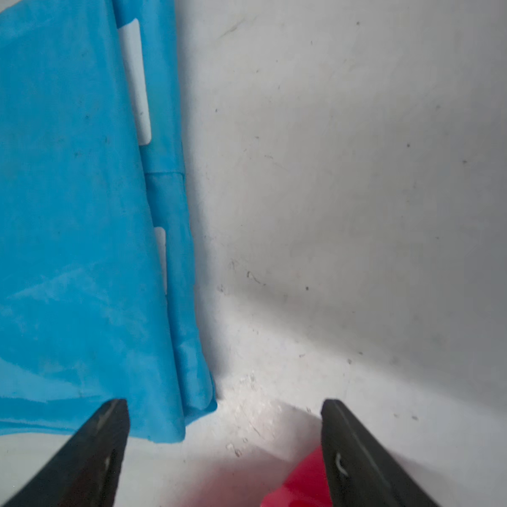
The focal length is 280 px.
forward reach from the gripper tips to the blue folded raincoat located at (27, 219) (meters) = 0.08
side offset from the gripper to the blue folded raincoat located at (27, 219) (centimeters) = 11 to the left
